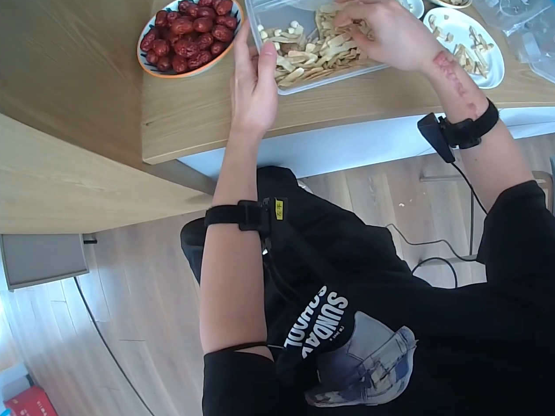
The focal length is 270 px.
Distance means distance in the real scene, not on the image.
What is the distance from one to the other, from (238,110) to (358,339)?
0.336m

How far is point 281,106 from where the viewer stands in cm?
36.4

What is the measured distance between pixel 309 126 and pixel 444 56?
0.716 ft

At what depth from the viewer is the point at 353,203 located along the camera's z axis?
1201mm

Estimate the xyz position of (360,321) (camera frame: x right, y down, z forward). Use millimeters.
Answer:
(105, 155, 329)

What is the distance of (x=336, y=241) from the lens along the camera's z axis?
47.3 cm

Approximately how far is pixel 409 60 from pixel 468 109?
0.090 metres

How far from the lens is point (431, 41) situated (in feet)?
0.718

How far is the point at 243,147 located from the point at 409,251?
43.75 inches

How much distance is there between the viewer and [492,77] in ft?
1.104

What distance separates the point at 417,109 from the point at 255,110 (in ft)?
0.846

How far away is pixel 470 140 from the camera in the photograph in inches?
9.85

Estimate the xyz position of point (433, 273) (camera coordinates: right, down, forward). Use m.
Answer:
(0.705, 0.317, 1.080)

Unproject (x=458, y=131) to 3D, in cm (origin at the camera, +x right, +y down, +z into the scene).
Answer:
(21.2, -8.9, 25.8)

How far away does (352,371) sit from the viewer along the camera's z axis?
28.6cm

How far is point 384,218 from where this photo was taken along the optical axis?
46.83 inches

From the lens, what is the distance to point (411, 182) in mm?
1183
